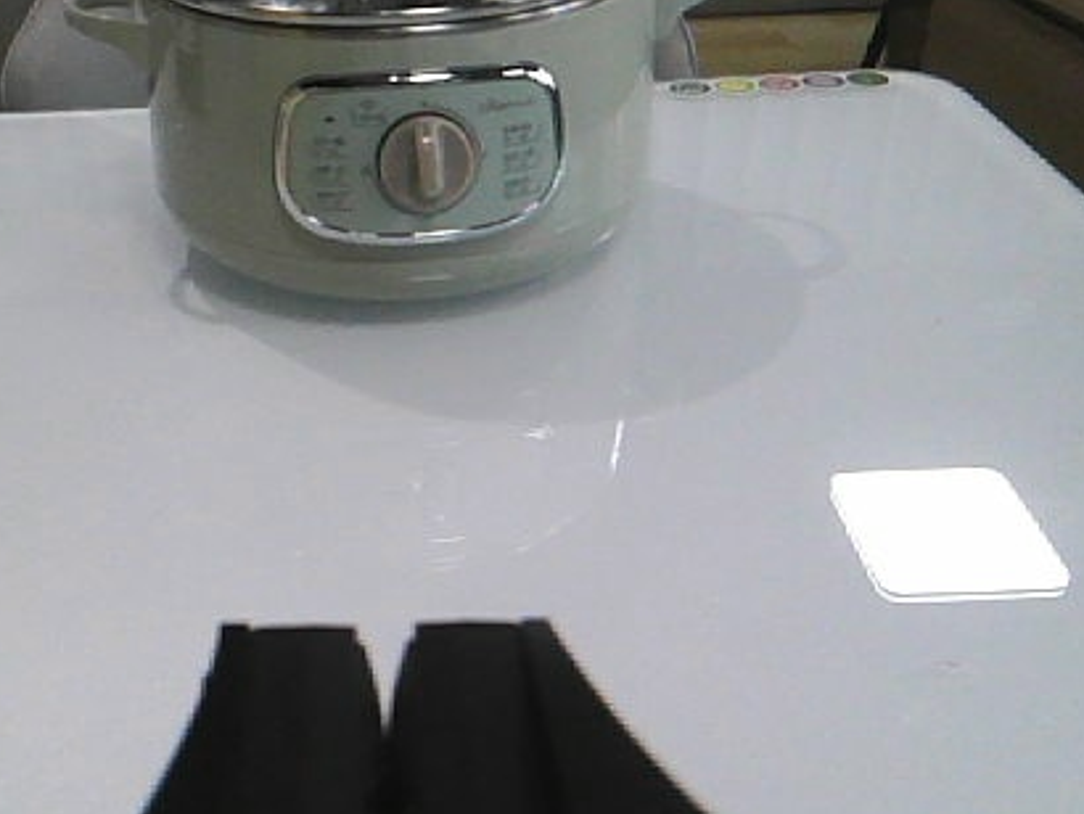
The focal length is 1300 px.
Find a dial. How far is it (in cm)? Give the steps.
Location: (429, 159)
Opposite edges: (390, 200), (463, 127)
Size in the image = sqrt((463 - 390)**2 + (200 - 127)**2) = 103 px
Physical size ~ 4.1 cm
Distance from the camera = focal length * physical size / size in the image = 1300 * 4.1 / 103 = 51.7 cm
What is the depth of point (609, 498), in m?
0.477
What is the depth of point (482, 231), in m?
0.550
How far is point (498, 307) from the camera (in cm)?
60.4
